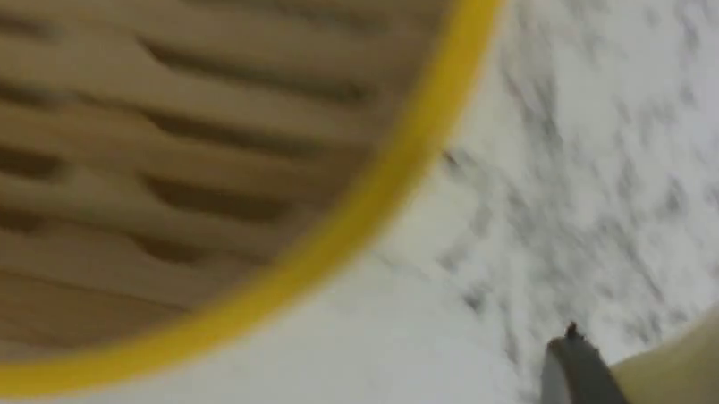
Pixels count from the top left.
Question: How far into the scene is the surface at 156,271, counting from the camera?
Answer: The surface at 156,271 lies at roughly 19 centimeters from the camera.

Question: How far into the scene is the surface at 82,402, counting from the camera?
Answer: The surface at 82,402 lies at roughly 22 centimeters from the camera.

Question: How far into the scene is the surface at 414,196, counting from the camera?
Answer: The surface at 414,196 lies at roughly 21 centimeters from the camera.

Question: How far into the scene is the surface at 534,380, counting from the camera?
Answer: The surface at 534,380 lies at roughly 21 centimeters from the camera.

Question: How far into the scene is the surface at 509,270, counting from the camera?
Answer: The surface at 509,270 lies at roughly 21 centimeters from the camera.

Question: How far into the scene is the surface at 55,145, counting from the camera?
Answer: The surface at 55,145 lies at roughly 19 centimeters from the camera.

